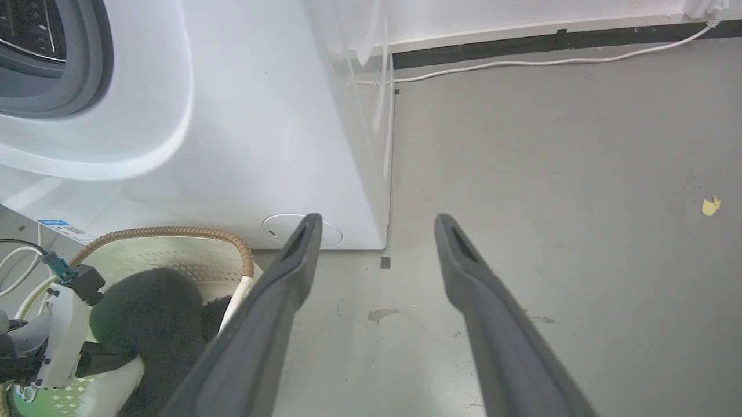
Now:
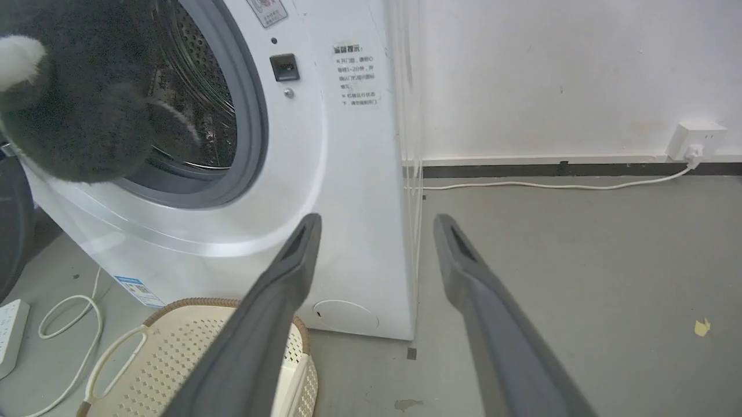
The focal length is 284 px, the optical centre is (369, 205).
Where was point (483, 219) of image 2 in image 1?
[466, 109]
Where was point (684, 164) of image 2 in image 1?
[703, 23]
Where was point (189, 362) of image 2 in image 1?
hidden
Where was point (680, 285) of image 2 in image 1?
[688, 164]
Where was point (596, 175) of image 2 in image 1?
[598, 45]
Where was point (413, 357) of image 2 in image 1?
[387, 265]
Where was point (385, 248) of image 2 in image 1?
[320, 133]
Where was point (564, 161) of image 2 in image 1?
[562, 29]
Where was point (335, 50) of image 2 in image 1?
out of view
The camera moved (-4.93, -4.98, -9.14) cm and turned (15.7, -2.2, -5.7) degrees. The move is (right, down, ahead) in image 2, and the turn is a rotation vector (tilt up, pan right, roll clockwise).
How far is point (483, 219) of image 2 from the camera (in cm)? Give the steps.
Match in image 1: (466, 109)
Lens distortion: small
Without the rotation = (466, 109) rotated by (-15.7, 2.2, 5.7) degrees = (478, 199)
Disparity in y = 199 − 219 = -20 px
Pixels from centre = 199 − 205 = -6 px
Depth = (focal length × move down − pixels from centre × move ahead) ÷ disparity = (284 × (-4.98) − (-6) × (-9.14)) ÷ (-20) = (-1414.32 − 54.84) ÷ (-20) = -1469.16 ÷ (-20) = 73.5 cm
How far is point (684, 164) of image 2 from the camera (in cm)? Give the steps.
Match in image 1: (703, 23)
Lens distortion: too large to triangulate
Depth ≈ 70.8 cm
